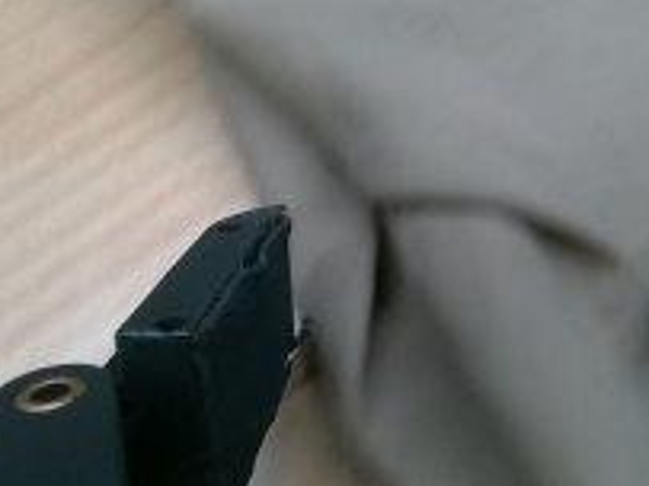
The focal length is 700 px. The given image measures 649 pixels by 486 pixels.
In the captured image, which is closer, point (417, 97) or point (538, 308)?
point (538, 308)

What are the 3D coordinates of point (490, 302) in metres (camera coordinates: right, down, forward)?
(0.022, 0.008, 0.090)

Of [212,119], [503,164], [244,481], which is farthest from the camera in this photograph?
[212,119]

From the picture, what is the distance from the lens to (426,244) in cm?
9.6

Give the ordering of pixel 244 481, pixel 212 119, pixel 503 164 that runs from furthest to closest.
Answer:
pixel 212 119 → pixel 503 164 → pixel 244 481

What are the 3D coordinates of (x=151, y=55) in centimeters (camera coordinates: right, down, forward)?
(-3.5, -3.9, 14.7)

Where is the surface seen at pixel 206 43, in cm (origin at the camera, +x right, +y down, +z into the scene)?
(-2.4, -4.1, 14.5)

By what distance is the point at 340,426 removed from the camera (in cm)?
9.2

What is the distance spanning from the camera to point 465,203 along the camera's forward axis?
9.8 cm

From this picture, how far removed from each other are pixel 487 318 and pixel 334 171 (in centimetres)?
3.5

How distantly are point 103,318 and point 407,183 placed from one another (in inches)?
2.22

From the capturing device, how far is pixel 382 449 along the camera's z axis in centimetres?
9.1

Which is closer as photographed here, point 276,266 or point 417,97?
point 276,266

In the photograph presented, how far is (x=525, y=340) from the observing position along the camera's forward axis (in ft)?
0.29

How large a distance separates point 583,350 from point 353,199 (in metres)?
0.04

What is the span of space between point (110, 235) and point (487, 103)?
2.75 inches

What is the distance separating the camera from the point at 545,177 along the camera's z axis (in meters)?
0.10

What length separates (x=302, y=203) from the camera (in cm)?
10.6

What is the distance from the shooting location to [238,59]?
0.431 feet

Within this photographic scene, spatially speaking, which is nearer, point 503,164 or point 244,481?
point 244,481

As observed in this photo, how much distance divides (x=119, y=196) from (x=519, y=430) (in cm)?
8.4

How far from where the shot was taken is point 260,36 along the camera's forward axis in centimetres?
12.9

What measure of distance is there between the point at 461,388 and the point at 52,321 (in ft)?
0.23
